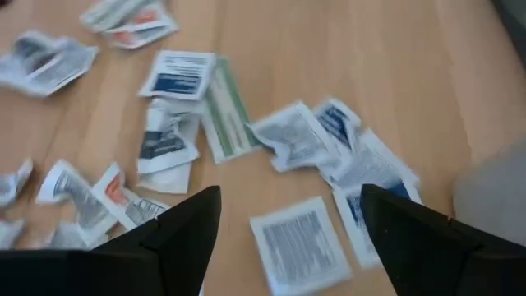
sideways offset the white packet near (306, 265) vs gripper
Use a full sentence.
Measured sideways from the fingers, the position of the white packet near (306, 265) is 1.4 cm to the right.

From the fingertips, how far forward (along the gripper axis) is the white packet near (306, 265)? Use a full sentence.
Along the gripper's pointing direction, the white packet near (306, 265) lies ahead of the fingertips by 2.9 cm.

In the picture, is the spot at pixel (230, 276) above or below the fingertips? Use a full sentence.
The spot at pixel (230, 276) appears below the fingertips in the picture.

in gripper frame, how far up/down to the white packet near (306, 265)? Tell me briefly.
Go 6.7 cm down.

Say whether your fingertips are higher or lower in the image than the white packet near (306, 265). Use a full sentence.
In the image, the fingertips appear higher than the white packet near (306, 265).

